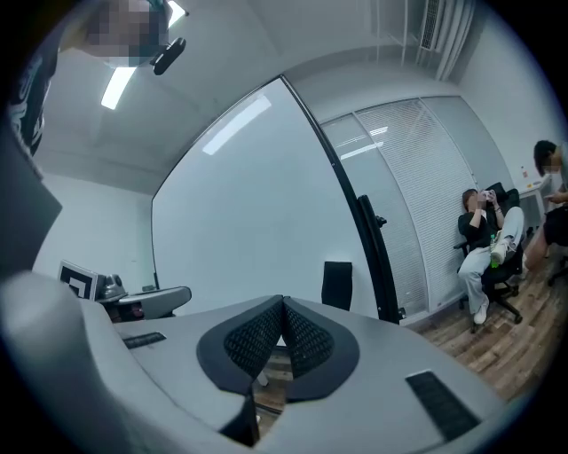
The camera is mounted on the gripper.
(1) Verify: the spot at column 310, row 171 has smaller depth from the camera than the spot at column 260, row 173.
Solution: yes
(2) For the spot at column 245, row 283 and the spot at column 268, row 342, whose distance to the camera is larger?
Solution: the spot at column 245, row 283
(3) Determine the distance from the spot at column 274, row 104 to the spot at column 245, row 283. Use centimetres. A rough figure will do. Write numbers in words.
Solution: fifty-six centimetres
